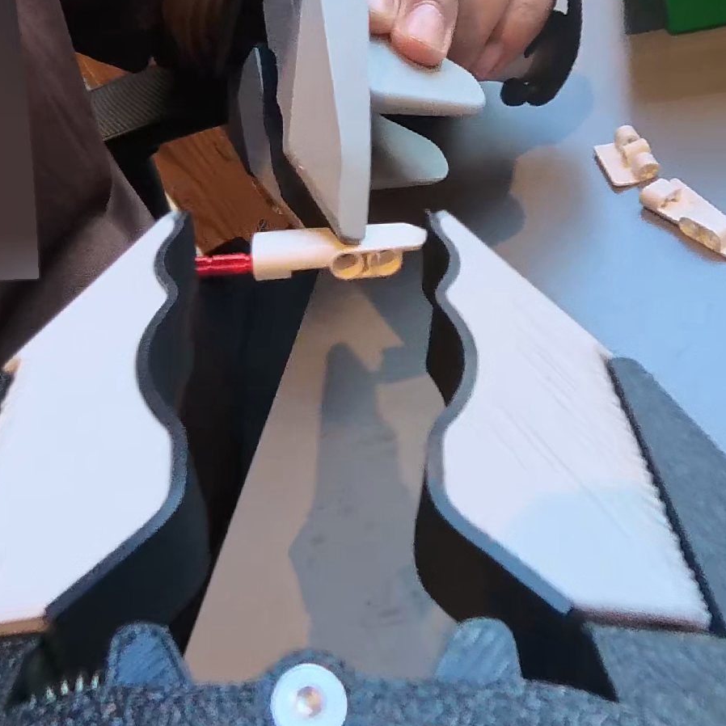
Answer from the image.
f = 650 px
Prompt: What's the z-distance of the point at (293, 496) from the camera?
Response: 0.207 m

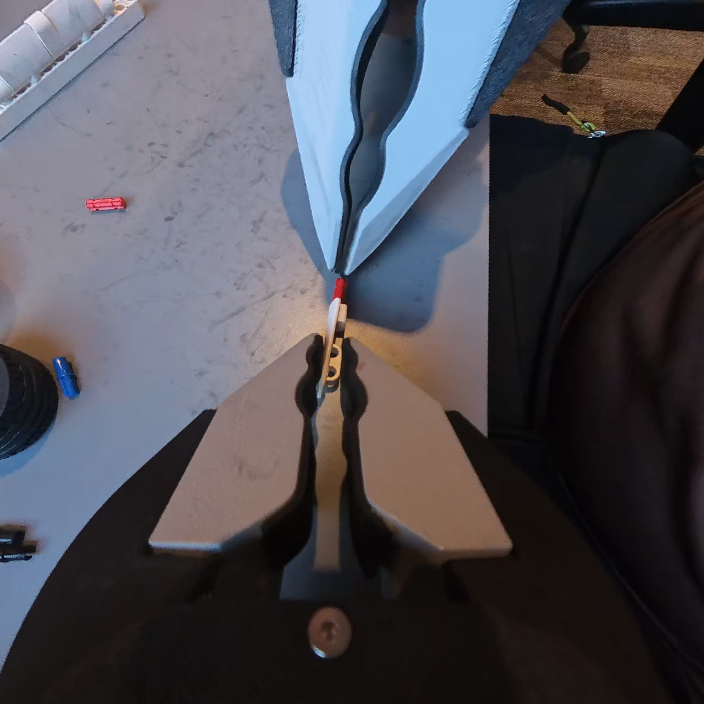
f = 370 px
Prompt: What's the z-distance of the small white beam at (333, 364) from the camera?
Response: 0.143 m

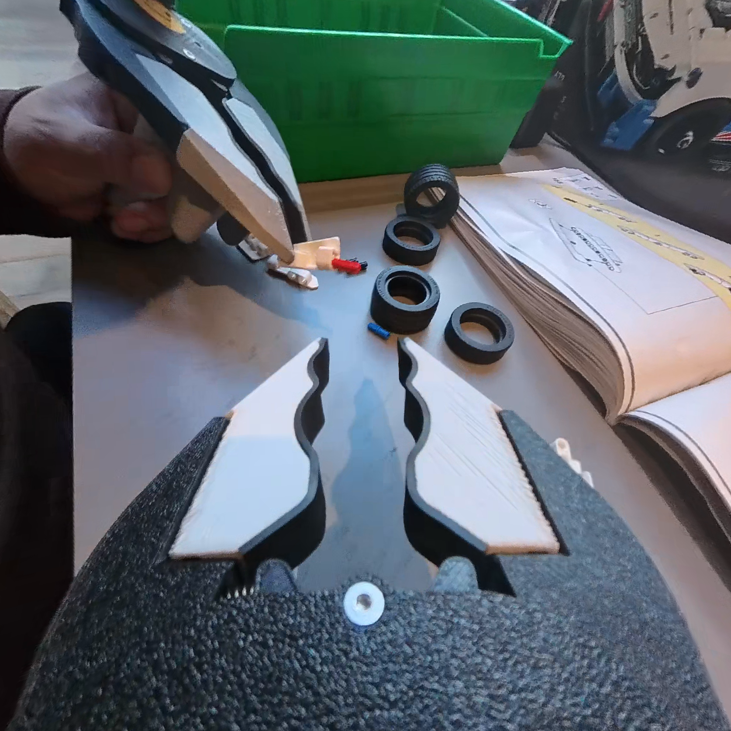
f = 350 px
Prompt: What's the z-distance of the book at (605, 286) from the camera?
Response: 0.228 m

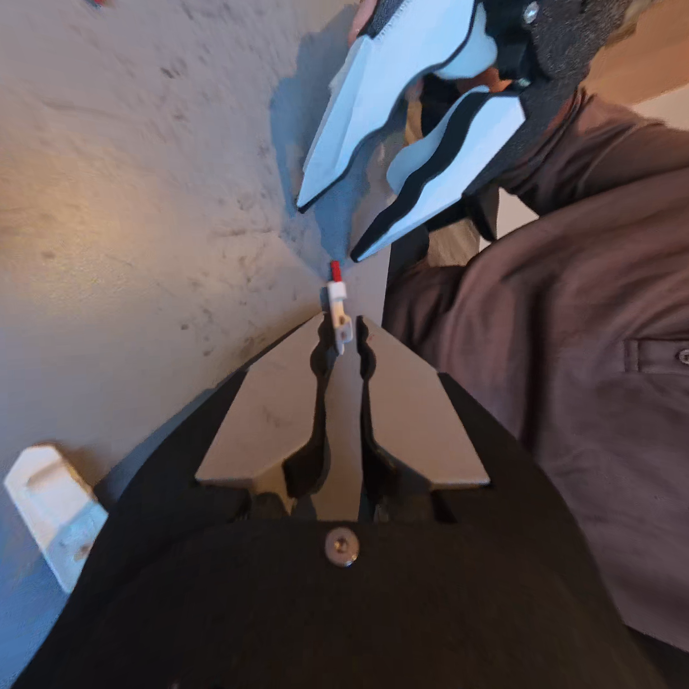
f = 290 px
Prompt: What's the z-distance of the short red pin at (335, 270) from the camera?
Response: 0.156 m

